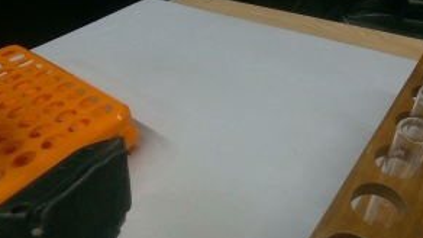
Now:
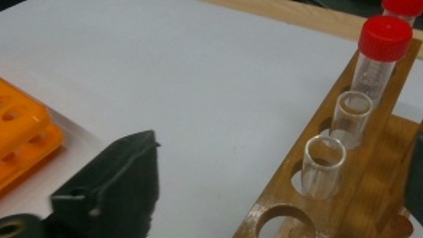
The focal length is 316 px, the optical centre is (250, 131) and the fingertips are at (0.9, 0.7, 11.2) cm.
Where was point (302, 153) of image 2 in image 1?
[388, 137]
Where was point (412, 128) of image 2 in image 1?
out of view
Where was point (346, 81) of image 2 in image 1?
[417, 82]
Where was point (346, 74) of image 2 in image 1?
[416, 76]
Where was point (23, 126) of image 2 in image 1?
[108, 123]
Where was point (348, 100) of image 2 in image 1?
out of view
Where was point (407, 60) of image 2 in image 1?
out of view
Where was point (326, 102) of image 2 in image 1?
[398, 101]
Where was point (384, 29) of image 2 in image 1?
out of view
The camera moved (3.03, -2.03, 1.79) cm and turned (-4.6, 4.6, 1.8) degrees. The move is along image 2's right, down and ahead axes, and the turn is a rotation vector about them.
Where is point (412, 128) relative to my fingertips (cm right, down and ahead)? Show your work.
Same point in image 1: out of view, so can't triangulate
Depth: about 24.6 cm
Right of the camera = (x - centre x) * depth / focal length = (412 - 250) * 24.6 / 316 = 12.6 cm
Down from the camera = (y - centre y) * depth / focal length = (128 - 131) * 24.6 / 316 = -0.2 cm
Offset = (right, down, depth) - fingertips = (12.6, -0.2, 24.6) - (0.9, 0.7, 11.2) = (11.7, -0.9, 13.4) cm
Between the fingers? no
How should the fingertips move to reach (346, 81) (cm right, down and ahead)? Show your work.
Same point in image 1: (417, 82)
Lens distortion: small
Corrected for the turn = (417, 82) rotated by (4.6, -4.6, -1.8) degrees = (386, 53)
Disparity in x = 386 - 346 = 40 px
Pixels from centre = 386 - 250 = 136 px
Depth = (focal length * move right - pixels from centre * move ahead) / disparity = (316 * 3.03 - 136 * 1.79) / 40 = (957.48 - 243.44) / 40 = 714.04 / 40 = 17.9 cm
Right of the camera = (x - centre x) * depth / focal length = (346 - 250) * 17.9 / 316 = 5.4 cm
Down from the camera = (y - centre y) * depth / focal length = (81 - 131) * 17.9 / 316 = -2.8 cm
Offset = (right, down, depth) - fingertips = (5.4, -2.8, 17.9) - (0.9, 0.7, 11.2) = (4.5, -3.5, 6.7) cm
Between the fingers? no
